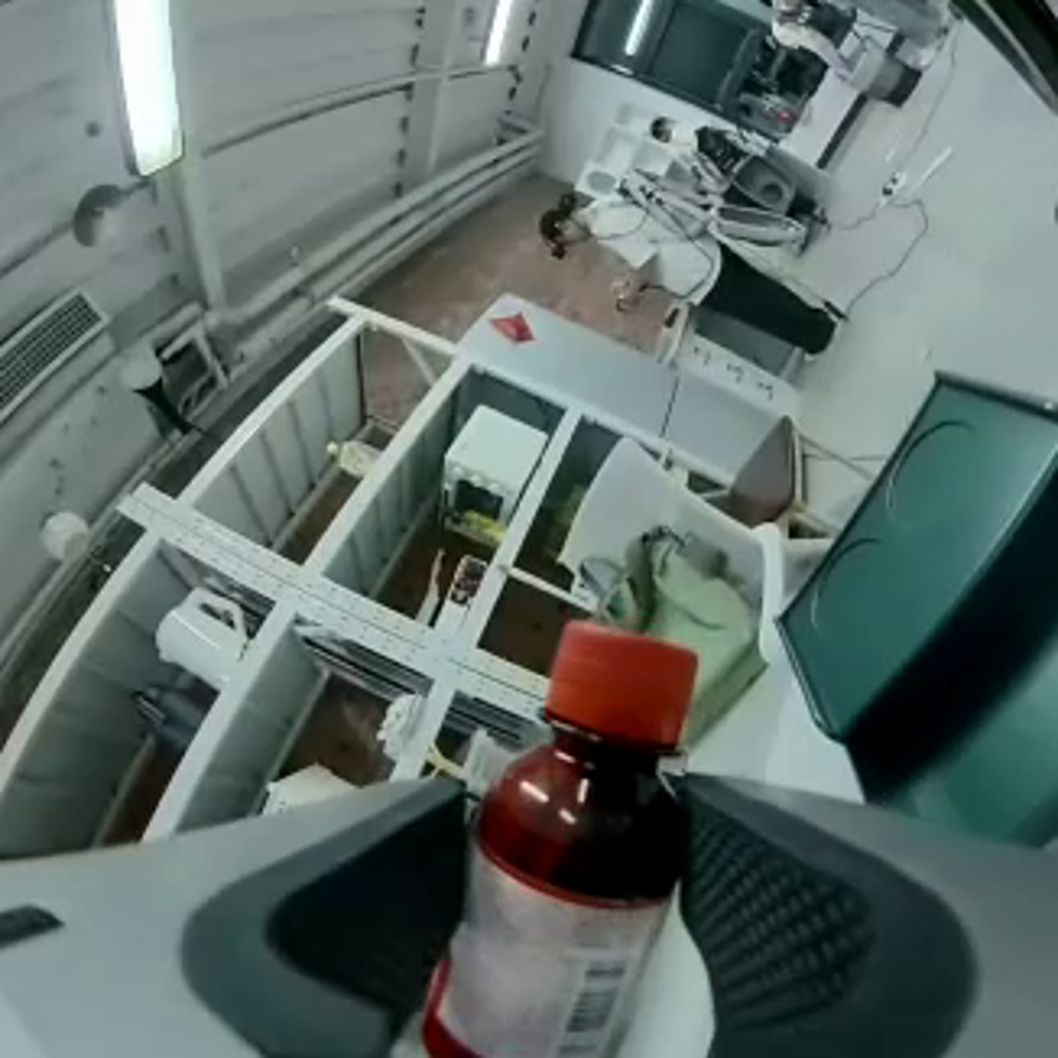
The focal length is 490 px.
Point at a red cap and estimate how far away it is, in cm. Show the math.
Pixel: (624, 686)
Edges: (552, 667), (690, 704)
Apparent span = √((690 − 552)² + (704 − 667)²) = 143 px
Physical span ≈ 2.9 cm
Distance = focal length × physical span / apparent span = 490 × 2.9 / 143 = 9.9 cm
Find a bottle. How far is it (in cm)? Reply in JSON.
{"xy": [582, 832], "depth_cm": 8.7}
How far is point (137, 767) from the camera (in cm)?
117.8
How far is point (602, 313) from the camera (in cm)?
305.8
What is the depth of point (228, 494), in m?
1.286
